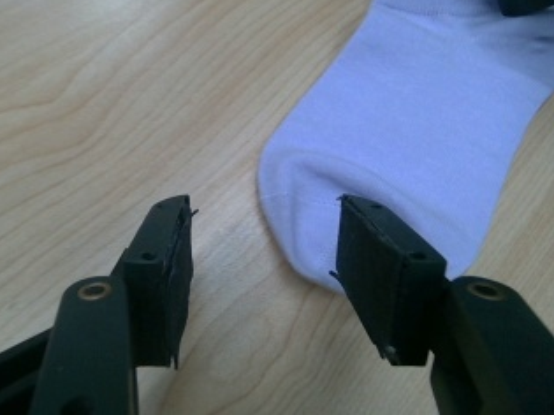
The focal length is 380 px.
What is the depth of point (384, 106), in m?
0.16
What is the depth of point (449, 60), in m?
0.17
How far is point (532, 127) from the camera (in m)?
0.16
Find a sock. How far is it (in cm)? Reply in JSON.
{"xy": [400, 134], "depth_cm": 15.0}
